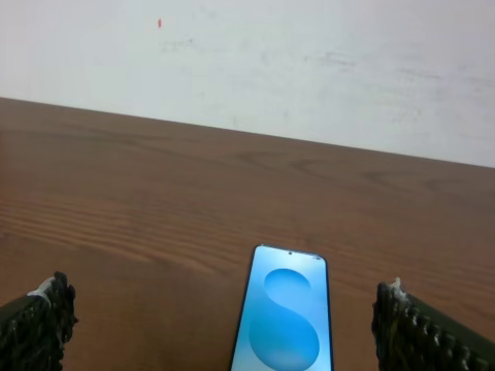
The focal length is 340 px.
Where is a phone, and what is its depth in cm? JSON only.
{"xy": [283, 343], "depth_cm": 25.9}
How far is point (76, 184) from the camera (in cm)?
42.9
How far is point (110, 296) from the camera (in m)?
0.29
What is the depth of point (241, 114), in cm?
60.3
